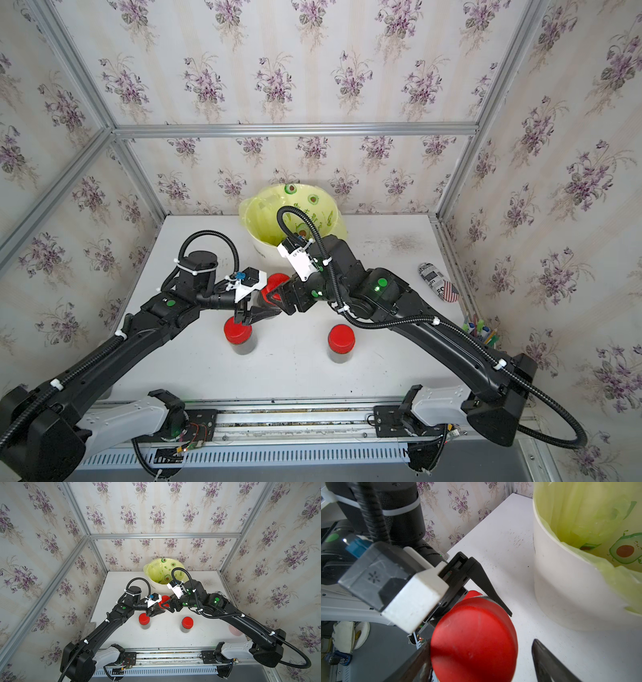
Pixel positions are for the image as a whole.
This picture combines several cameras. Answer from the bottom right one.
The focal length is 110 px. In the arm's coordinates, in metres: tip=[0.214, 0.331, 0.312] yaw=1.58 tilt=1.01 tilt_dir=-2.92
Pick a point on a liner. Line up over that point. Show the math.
Liner: pixel (581, 516)
Where the gripper would land: (483, 645)
Offset right in the image ~ 0.193 m
Offset up in the image ~ 0.241 m
Image right, in the arm's axes = (cos(yaw), sin(yaw)) = (cos(1.58), sin(1.58)) = (-0.009, 1.000)
Image up, in the arm's axes = (-sin(yaw), cos(yaw)) = (-1.000, -0.009)
Move = offset right * image right + offset up * image up = 0.193 * (-0.009, 1.000) + 0.241 * (-1.000, -0.009) = (-0.243, 0.191) m
Target = tip + move = (0.214, 0.331) + (-0.243, 0.191) = (-0.029, 0.522) m
Distance to move = sqrt((-0.243)**2 + 0.191**2) = 0.309 m
Already lined up (within 0.02 m)? 0.309 >= 0.02, so no
